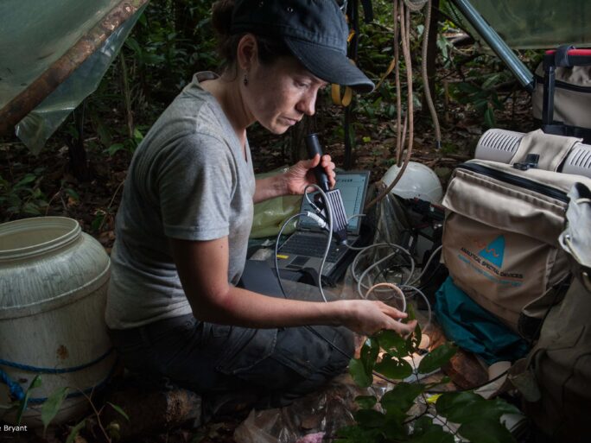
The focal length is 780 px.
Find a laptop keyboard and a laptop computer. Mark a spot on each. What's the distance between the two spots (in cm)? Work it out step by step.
Laptop keyboard: at (312, 247), depth: about 250.8 cm
Laptop computer: at (318, 237), depth: about 255.2 cm
Gap in the image plane: about 3.6 cm
Depth gap = 255.2 - 250.8 = 4.4 cm
Total distance = sqrt(gap in the image plane^2 + depth gap^2) = sqrt(3.6^2 + 4.4^2) = 5.7 cm
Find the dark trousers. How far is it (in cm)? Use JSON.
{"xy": [236, 357], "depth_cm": 191.8}
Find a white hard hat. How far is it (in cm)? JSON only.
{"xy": [416, 182], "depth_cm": 259.1}
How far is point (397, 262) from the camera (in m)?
2.45
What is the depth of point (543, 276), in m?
1.85
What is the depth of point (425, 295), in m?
2.25
